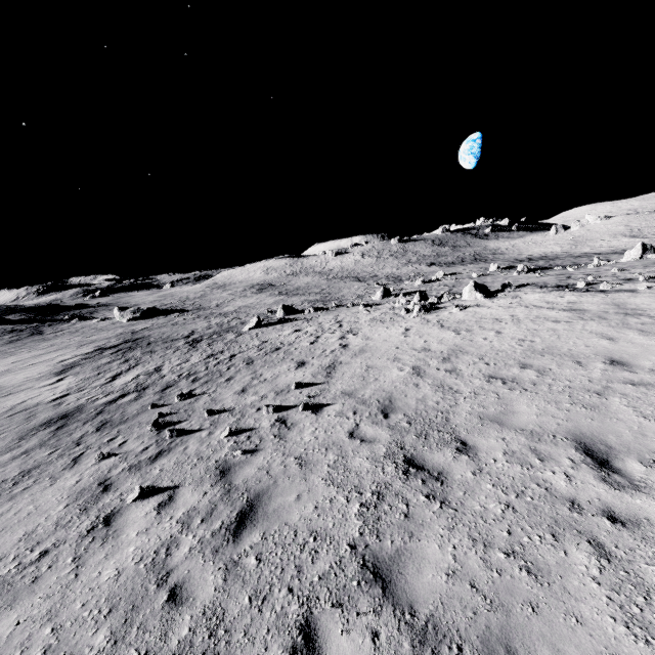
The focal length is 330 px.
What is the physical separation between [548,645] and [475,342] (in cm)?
960

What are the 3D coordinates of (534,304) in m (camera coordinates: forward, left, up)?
(15.02, -9.50, 1.06)

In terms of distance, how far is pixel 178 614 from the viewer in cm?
410

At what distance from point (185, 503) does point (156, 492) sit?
100 cm

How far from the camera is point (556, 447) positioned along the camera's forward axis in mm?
5676

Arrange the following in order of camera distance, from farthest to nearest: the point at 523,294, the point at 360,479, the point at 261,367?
the point at 523,294
the point at 261,367
the point at 360,479

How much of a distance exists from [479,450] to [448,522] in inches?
71.8

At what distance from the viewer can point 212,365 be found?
1753 cm

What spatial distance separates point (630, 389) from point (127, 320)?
194 ft

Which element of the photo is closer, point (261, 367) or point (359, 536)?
point (359, 536)

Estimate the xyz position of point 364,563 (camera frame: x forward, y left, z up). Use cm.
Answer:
(430, -49, -310)

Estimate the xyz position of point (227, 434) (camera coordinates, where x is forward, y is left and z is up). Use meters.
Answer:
(8.62, 2.63, -2.82)

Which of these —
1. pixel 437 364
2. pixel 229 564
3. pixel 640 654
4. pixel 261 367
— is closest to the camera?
pixel 640 654

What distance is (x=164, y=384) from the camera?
15.6m

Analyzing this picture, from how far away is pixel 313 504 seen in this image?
5.55 m

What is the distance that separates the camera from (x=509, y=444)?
19.8ft

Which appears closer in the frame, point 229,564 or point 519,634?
point 519,634

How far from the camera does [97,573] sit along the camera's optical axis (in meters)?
4.97

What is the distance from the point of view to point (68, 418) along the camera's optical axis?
1309 centimetres

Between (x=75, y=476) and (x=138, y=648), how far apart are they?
5987 mm

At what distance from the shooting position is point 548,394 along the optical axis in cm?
734

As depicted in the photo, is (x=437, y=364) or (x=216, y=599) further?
(x=437, y=364)

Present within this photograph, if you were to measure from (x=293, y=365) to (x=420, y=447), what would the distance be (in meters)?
8.46
